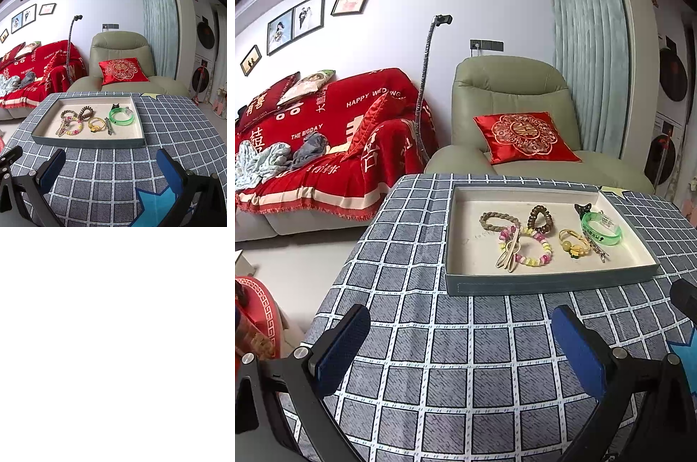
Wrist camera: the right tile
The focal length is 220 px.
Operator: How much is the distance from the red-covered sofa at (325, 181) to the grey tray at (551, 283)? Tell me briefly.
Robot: Roughly 1027 millimeters in a straight line.
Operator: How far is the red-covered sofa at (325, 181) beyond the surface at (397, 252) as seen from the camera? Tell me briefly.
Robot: by 569 millimeters
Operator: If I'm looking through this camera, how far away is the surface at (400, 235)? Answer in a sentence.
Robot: It's about 314 millimeters away.
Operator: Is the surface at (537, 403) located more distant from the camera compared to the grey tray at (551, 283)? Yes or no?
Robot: no
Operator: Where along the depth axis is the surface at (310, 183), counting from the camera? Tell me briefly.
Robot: 849 millimeters.
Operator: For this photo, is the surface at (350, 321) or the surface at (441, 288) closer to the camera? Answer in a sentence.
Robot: The nearer one is the surface at (350, 321).
